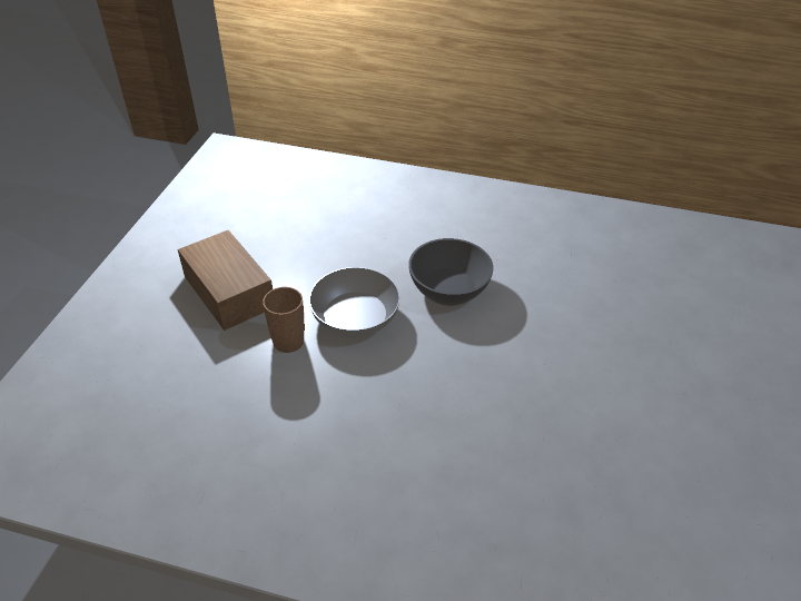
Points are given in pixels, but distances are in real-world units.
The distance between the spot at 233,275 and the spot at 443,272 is 31.7 centimetres.
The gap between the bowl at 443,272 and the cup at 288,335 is 16.8 centimetres.
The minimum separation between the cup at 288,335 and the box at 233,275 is 4.3 centimetres.
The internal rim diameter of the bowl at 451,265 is 11.8 centimetres.
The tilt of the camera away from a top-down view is 46°.
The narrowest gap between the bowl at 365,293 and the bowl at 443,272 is 2.6 centimetres.
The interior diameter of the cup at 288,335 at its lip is 4.9 centimetres.
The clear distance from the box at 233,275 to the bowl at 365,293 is 5.5 centimetres.
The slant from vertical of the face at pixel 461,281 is 90°.
